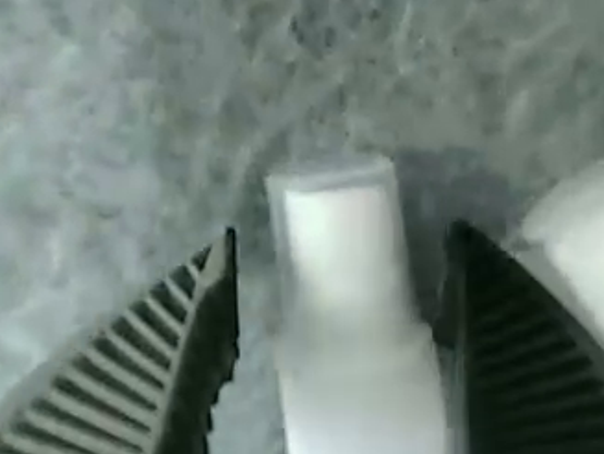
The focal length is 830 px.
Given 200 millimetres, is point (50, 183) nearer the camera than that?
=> yep
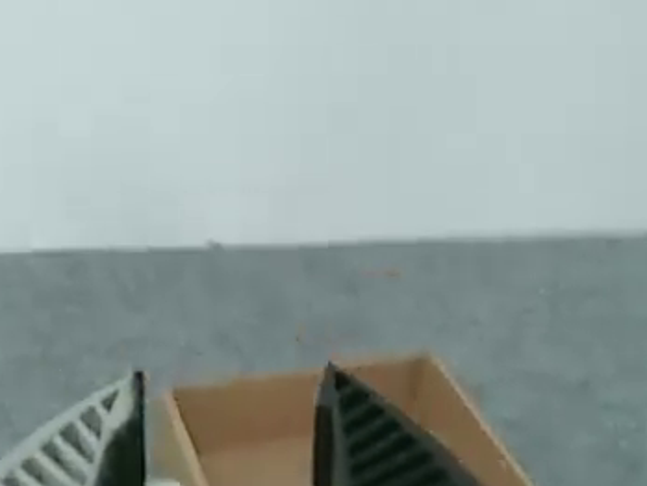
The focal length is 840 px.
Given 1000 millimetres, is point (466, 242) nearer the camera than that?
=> yep
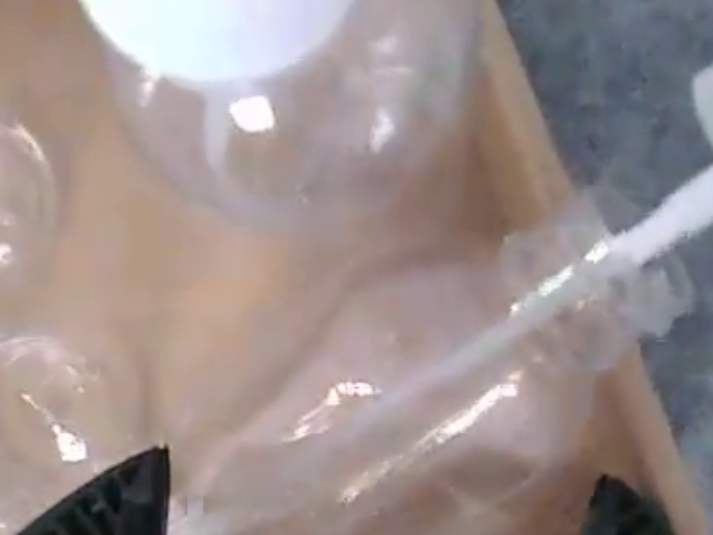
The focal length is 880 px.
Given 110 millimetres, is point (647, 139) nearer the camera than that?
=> nope
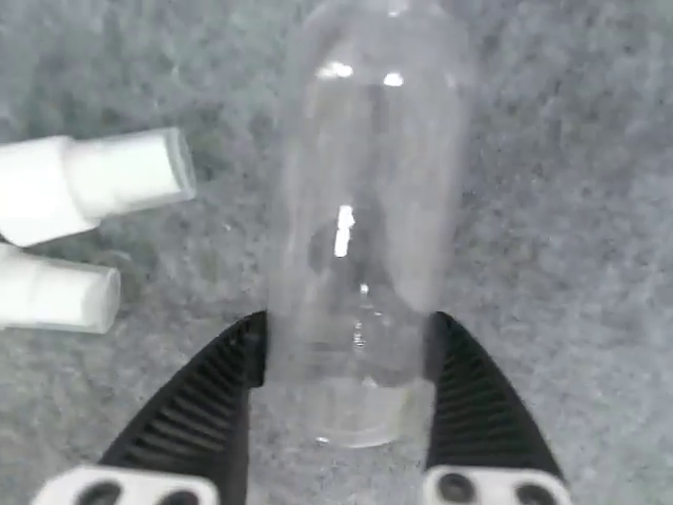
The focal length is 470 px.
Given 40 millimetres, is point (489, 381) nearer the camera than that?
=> nope
